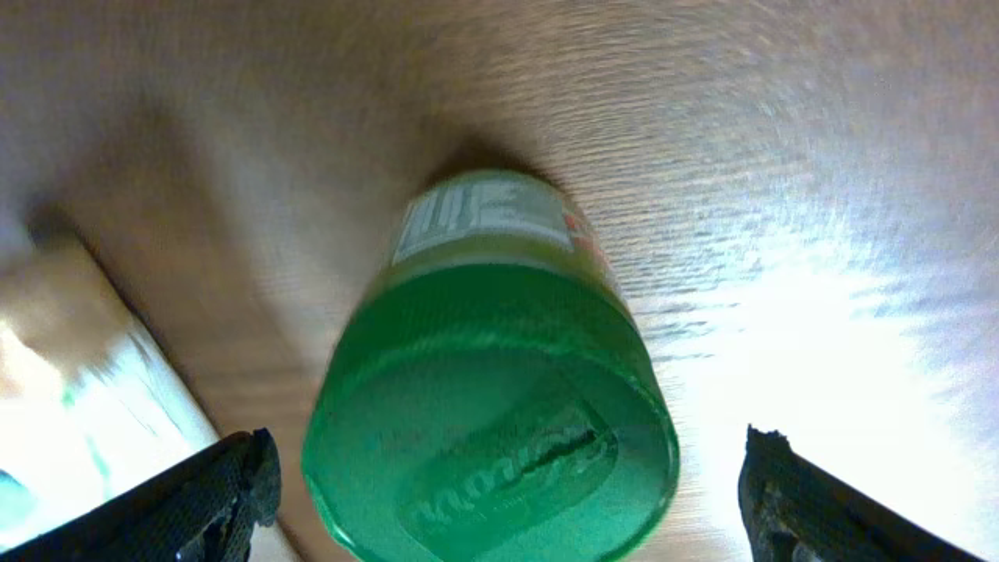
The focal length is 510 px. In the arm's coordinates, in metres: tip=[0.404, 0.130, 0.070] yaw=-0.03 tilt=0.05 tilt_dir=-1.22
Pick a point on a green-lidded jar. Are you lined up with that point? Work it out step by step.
Green-lidded jar: at (490, 453)
Where the gripper would land: (493, 465)
Offset right in the picture ≈ 0.000 m
Offset up in the picture ≈ 0.009 m
Picture right, in the arm's axes = (cos(yaw), sin(yaw)) = (cos(-0.03), sin(-0.03)) = (1.000, -0.030)
Picture up, in the arm's axes = (-sin(yaw), cos(yaw)) = (0.030, 1.000)
Move = offset right × picture right + offset up × picture up = 0.000 × (1.000, -0.030) + 0.009 × (0.030, 1.000) = (0.000, 0.009) m
Target = tip + move = (0.404, 0.130) + (0.000, 0.009) = (0.404, 0.139) m
Distance to move = √(0.000² + 0.009²) = 0.009 m
Lined up (within 0.02 m)? 0.009 < 0.02, so yes
